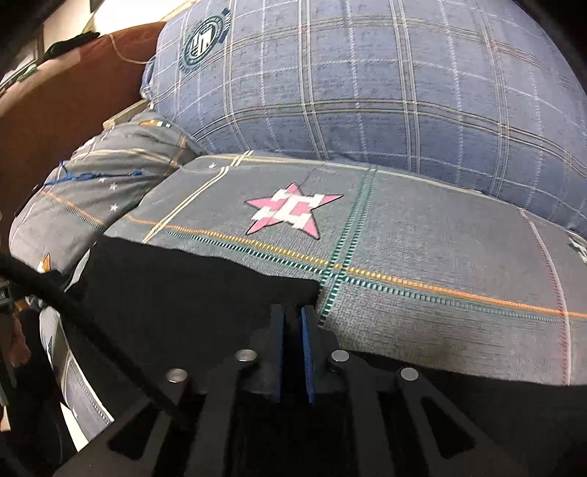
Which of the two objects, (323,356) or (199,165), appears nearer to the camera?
(323,356)

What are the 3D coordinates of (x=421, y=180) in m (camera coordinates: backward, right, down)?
(-0.254, 0.176, -0.096)

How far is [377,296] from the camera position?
0.466 ft

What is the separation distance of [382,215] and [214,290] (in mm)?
163

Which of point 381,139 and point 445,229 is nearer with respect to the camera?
point 445,229

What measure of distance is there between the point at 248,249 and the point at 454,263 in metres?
0.177

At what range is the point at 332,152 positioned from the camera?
34.3cm

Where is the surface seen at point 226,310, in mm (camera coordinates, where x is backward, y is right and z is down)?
(-128, -38, 34)

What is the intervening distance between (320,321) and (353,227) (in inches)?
3.74

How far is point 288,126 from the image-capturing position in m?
0.338

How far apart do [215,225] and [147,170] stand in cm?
27.7

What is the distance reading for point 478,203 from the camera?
206mm

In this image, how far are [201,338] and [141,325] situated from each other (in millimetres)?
52

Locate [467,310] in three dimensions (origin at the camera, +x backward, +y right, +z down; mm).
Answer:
(-118, 124, 41)

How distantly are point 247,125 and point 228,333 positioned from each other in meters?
0.374

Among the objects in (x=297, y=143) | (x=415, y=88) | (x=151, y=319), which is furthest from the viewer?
(x=297, y=143)

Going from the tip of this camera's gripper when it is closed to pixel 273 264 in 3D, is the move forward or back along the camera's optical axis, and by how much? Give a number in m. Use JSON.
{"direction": "forward", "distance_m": 0.049}

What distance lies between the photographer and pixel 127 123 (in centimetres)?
38.0

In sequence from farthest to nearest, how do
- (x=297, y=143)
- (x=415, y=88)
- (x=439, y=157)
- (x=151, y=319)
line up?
(x=297, y=143) > (x=439, y=157) > (x=415, y=88) > (x=151, y=319)

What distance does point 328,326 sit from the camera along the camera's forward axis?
133 millimetres

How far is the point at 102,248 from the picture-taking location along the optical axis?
7.56 inches

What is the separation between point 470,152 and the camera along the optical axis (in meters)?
0.230

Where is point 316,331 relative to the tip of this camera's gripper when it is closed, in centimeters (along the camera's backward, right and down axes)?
(3.5, 1.0, -0.2)

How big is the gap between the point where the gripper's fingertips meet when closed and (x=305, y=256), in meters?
0.060

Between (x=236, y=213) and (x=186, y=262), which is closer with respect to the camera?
(x=186, y=262)

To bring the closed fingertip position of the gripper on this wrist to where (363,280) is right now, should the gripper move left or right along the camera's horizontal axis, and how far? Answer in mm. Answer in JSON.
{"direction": "right", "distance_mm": 51}

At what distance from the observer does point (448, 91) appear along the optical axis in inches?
7.75
